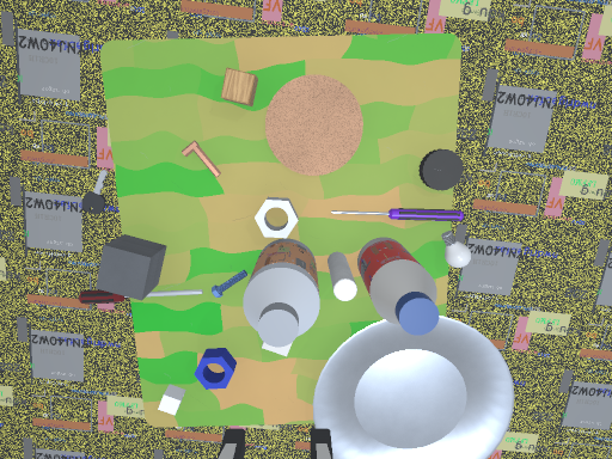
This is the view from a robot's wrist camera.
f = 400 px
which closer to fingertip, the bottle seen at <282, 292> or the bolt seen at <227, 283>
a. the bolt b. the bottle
b
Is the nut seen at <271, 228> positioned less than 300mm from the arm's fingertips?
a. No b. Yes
b
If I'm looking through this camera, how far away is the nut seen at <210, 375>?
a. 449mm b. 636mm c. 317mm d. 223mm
a
